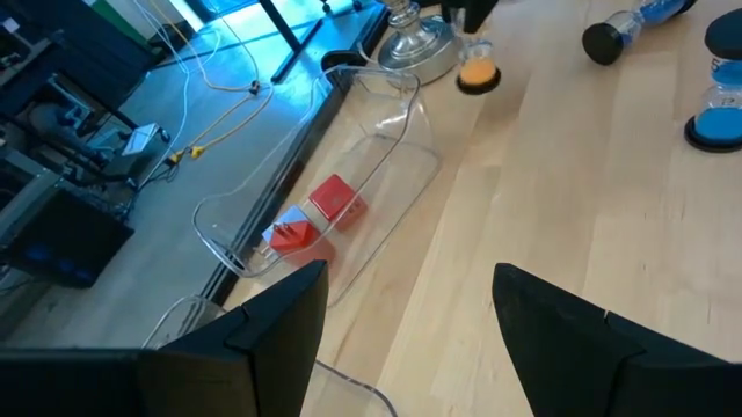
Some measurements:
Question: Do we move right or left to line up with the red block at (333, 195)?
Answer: left

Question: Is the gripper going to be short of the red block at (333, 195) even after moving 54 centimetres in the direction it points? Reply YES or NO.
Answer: NO

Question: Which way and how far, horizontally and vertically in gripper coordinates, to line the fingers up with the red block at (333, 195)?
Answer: left 6.0 centimetres / down 7.8 centimetres

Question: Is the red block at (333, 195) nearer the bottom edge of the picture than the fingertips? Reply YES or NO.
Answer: NO

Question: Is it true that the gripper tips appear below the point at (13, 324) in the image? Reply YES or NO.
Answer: NO

